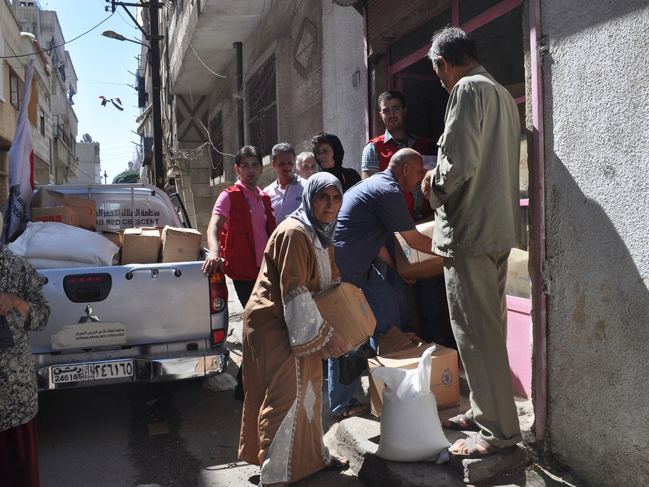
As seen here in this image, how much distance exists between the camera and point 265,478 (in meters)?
2.68

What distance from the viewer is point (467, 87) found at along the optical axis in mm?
2507

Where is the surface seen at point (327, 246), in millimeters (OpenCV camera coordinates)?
(15, 16, 2778)

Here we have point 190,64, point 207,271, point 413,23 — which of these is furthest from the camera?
point 190,64

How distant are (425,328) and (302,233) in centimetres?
190

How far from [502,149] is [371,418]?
1.87 meters

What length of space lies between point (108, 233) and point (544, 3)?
368cm

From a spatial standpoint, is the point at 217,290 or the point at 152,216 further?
the point at 152,216

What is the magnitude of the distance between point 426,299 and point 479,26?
2.09 meters

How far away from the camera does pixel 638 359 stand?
220 cm

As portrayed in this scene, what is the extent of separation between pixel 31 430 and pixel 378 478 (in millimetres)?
1719

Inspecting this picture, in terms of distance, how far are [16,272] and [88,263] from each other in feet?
3.99

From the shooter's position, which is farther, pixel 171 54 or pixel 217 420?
pixel 171 54

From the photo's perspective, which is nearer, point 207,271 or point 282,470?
point 282,470

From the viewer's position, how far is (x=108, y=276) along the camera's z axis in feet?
12.1

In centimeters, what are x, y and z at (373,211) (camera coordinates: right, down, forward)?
(31, -20, 338)

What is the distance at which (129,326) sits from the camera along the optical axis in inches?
146

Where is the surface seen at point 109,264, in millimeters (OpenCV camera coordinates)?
(-1559, 153, 3982)

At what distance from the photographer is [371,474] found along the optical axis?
2.88 m

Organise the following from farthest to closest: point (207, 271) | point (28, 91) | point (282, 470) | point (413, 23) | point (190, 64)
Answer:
point (190, 64) → point (28, 91) → point (413, 23) → point (207, 271) → point (282, 470)

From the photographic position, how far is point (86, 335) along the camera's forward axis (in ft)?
11.9

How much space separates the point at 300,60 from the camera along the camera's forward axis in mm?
7716

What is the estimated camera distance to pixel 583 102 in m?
2.43
